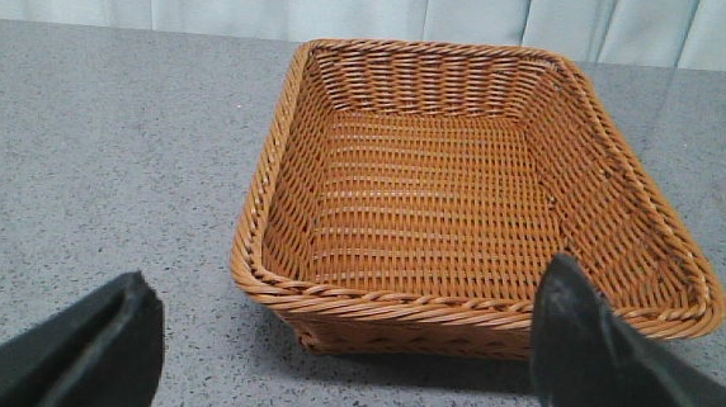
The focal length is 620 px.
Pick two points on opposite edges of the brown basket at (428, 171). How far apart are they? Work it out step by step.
Actual size: about 24.3 cm
Opposite edges: (249, 193), (669, 205)
Size in the image = sqrt((669 - 249)^2 + (205 - 193)^2) = 420 px
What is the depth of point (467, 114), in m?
0.565
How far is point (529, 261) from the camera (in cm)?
39.8
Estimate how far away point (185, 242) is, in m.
0.409
